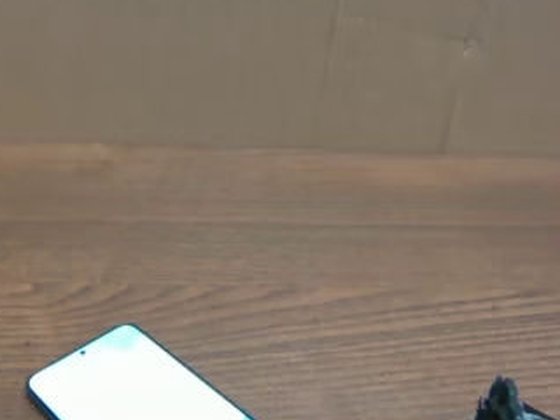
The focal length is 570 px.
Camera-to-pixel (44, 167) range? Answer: About 21.0 inches
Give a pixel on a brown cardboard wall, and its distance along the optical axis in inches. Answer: (212, 11), 21.9 inches
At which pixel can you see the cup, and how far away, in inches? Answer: Not found
